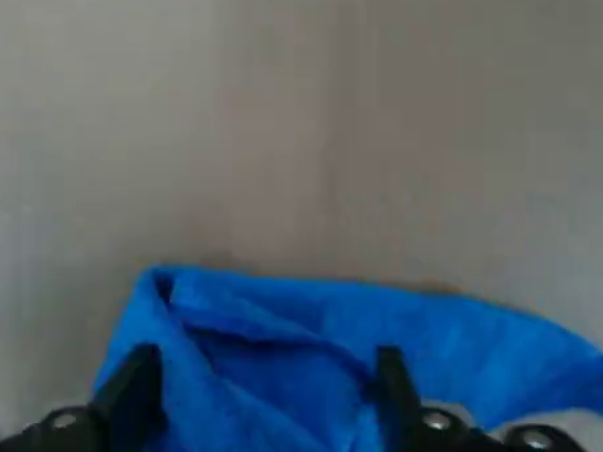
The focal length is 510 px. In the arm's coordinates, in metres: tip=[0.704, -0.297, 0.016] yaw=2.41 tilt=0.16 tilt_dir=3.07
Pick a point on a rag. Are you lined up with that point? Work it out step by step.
Rag: pixel (308, 383)
Spot straight below the gripper: (270, 364)
Offset right in the image ≈ 0.012 m
Offset up in the image ≈ -0.006 m
Image right, in the arm's axes = (cos(yaw), sin(yaw)) = (cos(2.41), sin(2.41)) = (-0.744, 0.668)
Image up, in the arm's axes = (-sin(yaw), cos(yaw)) = (-0.668, -0.744)
Move = offset right × image right + offset up × image up = 0.012 × (-0.744, 0.668) + (-0.006) × (-0.668, -0.744) = (-0.005, 0.012) m
Goal = tip + move = (0.704, -0.297) + (-0.005, 0.012) = (0.699, -0.285) m
Distance to move = √((-0.005)² + 0.012²) = 0.013 m
Lined up (within 0.02 m)? 0.013 < 0.02, so yes
